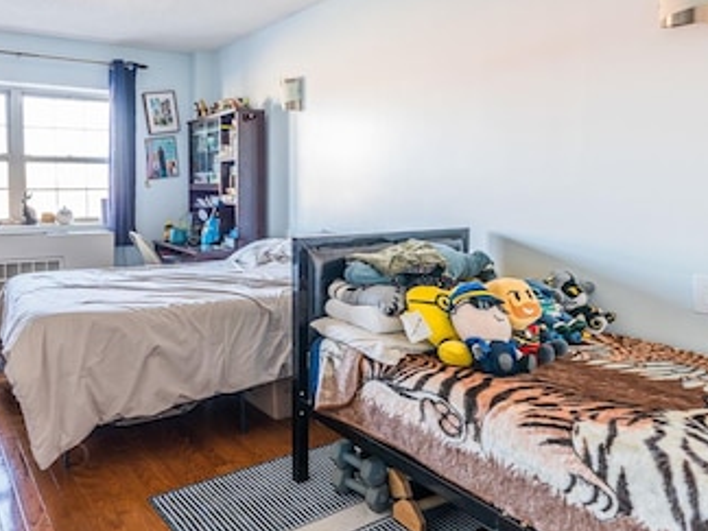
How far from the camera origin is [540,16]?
2532 mm

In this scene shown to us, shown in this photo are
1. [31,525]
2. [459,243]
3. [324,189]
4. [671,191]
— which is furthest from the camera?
[324,189]

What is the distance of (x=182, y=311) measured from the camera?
2460 mm

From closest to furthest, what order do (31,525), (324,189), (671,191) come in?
(31,525), (671,191), (324,189)

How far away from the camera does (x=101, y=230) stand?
445 cm

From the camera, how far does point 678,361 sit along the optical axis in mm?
2092

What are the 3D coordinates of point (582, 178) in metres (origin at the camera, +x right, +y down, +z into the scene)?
(0.88, -0.37, 2.48)

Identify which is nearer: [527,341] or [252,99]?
[527,341]

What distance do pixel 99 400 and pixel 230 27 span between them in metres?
2.99

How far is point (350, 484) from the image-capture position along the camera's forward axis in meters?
2.24

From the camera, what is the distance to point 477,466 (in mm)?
1644

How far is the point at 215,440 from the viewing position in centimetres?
263

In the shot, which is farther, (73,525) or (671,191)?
(671,191)

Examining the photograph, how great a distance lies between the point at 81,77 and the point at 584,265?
3.92m

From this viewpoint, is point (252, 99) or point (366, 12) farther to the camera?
point (252, 99)

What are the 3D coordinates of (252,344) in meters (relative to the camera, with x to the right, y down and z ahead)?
(-0.49, 0.36, 2.65)

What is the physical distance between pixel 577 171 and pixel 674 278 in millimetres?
522

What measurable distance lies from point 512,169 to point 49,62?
361 centimetres

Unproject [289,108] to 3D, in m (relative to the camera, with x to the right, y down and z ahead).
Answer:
(-0.47, -1.10, 3.87)

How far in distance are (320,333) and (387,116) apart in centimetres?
158

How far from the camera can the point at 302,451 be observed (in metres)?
2.31

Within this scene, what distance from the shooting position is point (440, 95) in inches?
117

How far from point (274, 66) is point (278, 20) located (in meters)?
0.33
